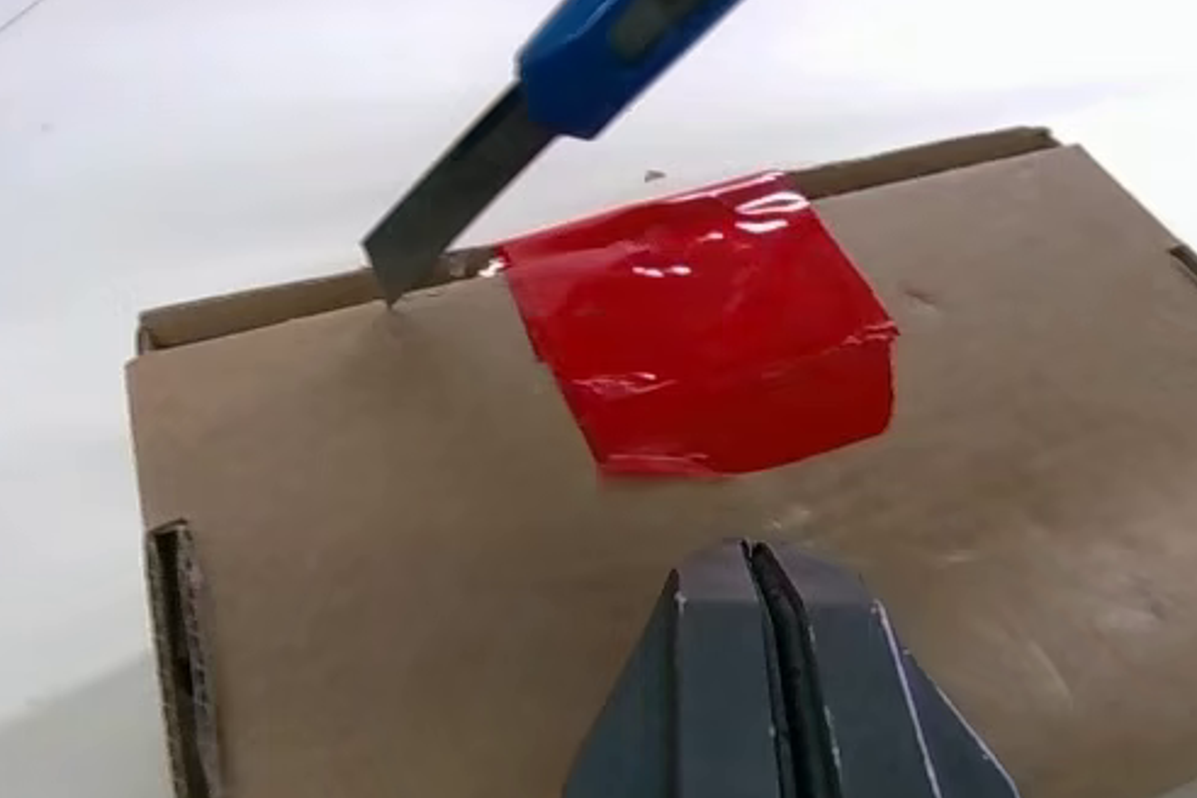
Which way should the wrist camera pan, left or right, to push the box seen at x=1134, y=534 out of the image soonest? Answer: left
Suppose someone pokes the box seen at x=1134, y=534 so it slides right in the picture; does it go toward the centre or away from the centre of the frame? Answer: away from the centre
